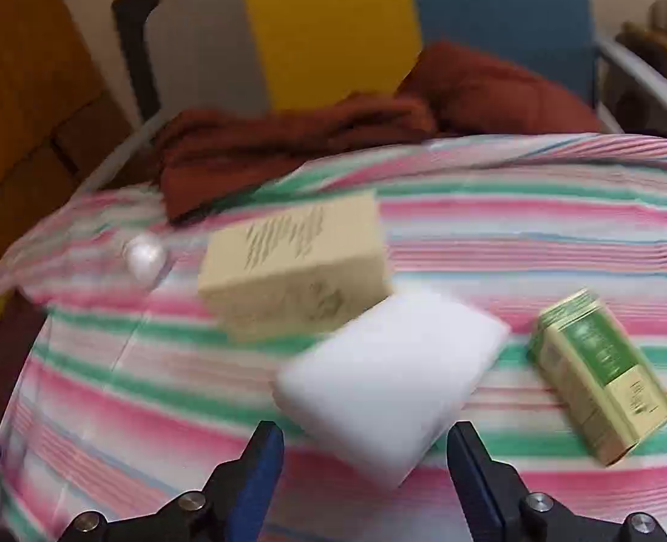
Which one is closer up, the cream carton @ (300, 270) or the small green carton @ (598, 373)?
small green carton
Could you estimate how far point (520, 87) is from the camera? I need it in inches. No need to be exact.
16
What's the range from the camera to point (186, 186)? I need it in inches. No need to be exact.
13
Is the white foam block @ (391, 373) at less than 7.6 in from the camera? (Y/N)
Y.
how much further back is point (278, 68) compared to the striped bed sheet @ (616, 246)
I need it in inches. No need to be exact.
25
